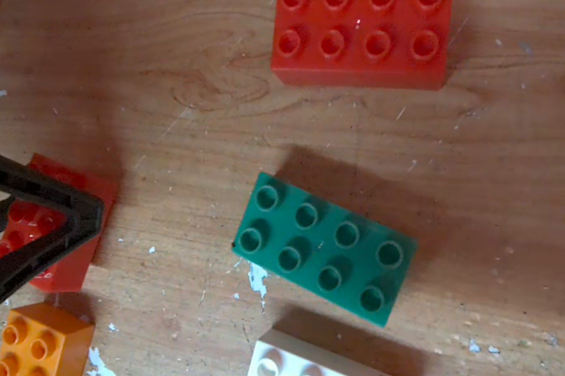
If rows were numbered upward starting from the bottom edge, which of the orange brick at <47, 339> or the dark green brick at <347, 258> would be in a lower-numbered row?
The orange brick.
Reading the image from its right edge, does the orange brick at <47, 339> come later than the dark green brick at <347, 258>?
Yes.
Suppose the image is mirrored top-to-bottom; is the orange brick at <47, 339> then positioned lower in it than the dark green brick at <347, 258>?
No.
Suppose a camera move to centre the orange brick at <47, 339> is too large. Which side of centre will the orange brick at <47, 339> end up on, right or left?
Right.
